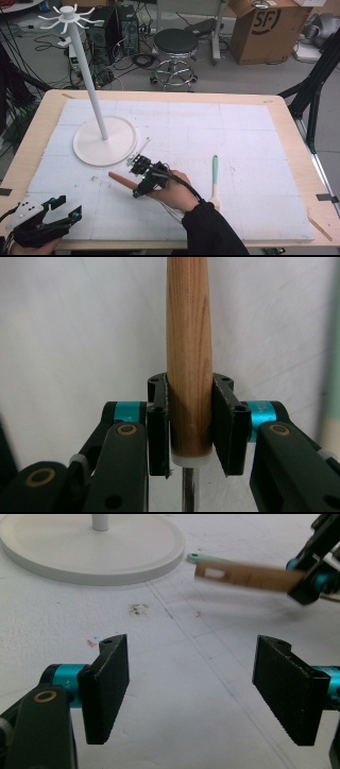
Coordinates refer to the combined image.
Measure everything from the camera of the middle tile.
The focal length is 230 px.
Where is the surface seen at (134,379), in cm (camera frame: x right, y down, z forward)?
(-2.2, -0.3, 14.1)

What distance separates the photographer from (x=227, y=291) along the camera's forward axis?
0.132m

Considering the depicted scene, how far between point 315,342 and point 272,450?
0.275 feet

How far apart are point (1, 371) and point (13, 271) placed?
7.7 centimetres

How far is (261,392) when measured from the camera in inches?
4.85

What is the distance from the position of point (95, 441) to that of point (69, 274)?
138 millimetres

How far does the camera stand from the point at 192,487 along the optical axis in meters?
0.093

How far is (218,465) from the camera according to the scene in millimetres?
125

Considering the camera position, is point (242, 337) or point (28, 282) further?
point (28, 282)

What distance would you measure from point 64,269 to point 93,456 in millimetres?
148

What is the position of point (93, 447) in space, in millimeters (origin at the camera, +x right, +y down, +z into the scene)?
(-23, 19, 70)

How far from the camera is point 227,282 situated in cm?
13.2

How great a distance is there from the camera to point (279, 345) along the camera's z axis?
123mm

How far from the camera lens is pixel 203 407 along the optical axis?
0.089 meters

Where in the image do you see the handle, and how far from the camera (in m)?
[189,363], 0.087 m

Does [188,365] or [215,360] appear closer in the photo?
[188,365]

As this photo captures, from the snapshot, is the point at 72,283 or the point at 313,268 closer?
the point at 313,268

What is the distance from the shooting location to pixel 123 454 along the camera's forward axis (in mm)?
59
